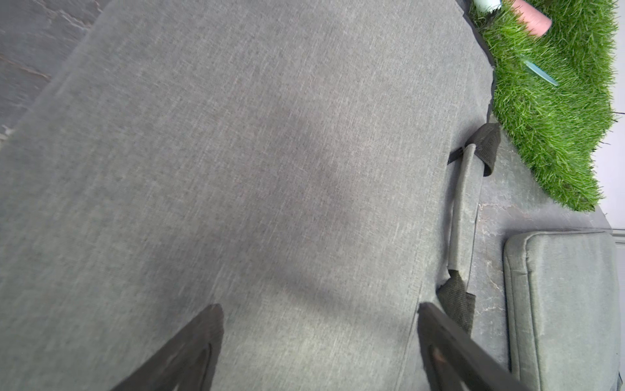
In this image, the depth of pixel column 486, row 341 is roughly 0.270 m.
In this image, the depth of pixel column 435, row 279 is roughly 0.177 m.
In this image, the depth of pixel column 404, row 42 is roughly 0.179 m.
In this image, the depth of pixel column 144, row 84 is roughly 0.112 m.
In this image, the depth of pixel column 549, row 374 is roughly 0.249 m.
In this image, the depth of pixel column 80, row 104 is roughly 0.103 m.
